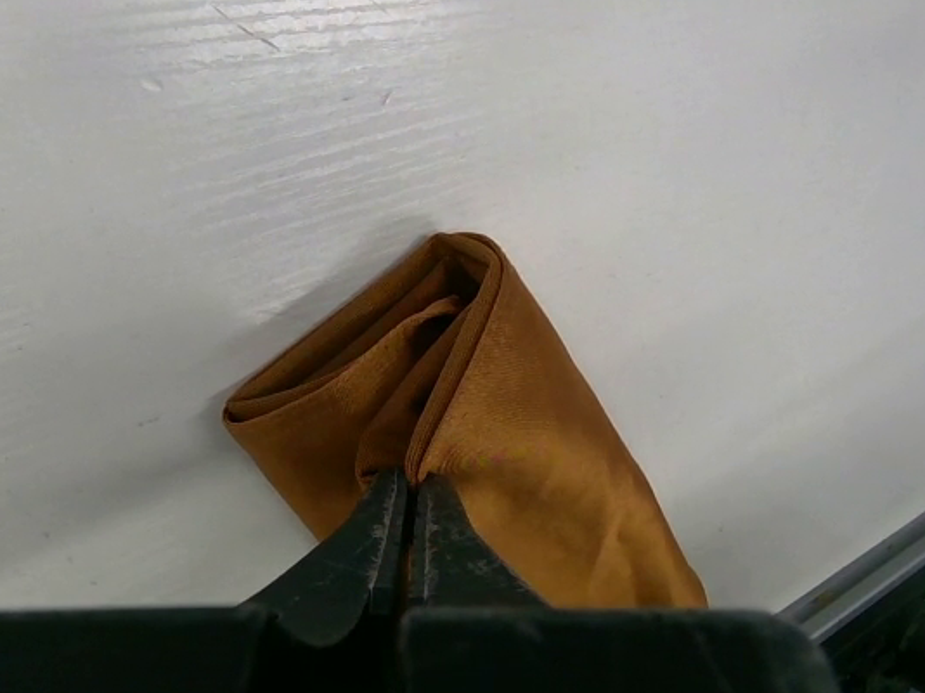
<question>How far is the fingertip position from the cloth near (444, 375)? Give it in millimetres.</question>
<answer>~26 millimeters</answer>
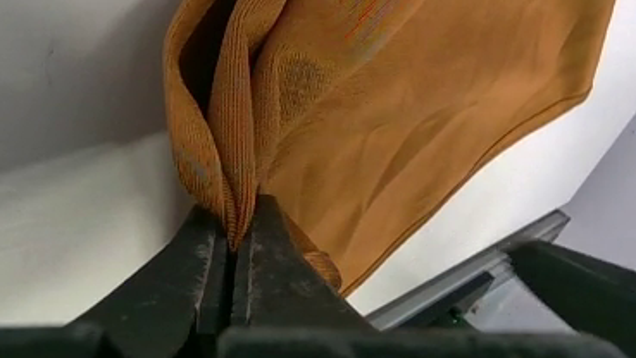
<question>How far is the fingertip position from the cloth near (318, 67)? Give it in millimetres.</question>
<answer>~35 millimeters</answer>
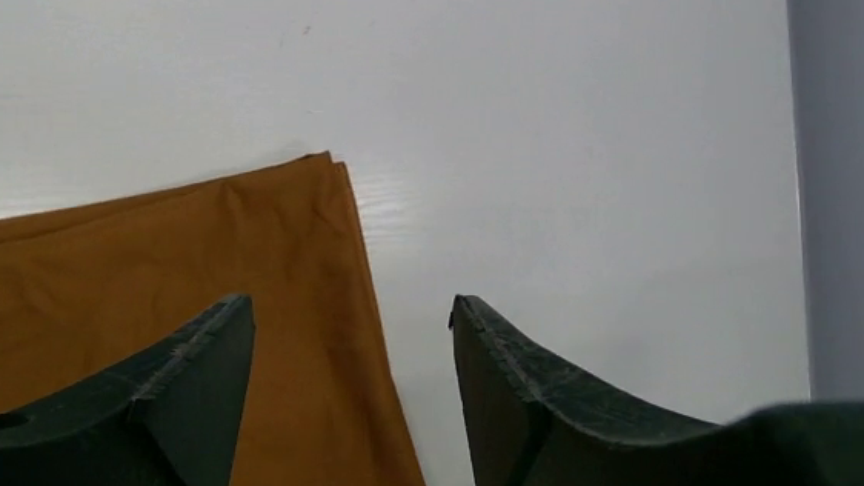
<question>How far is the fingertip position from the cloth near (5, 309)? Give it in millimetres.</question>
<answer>~246 millimeters</answer>
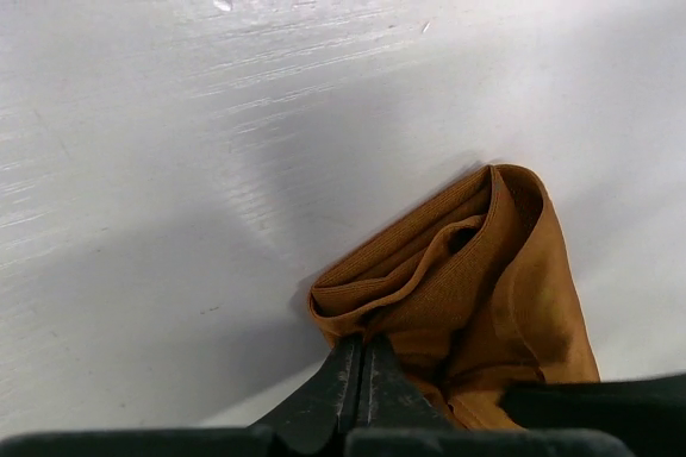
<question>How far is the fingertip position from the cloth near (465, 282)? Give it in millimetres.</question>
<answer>~37 millimeters</answer>
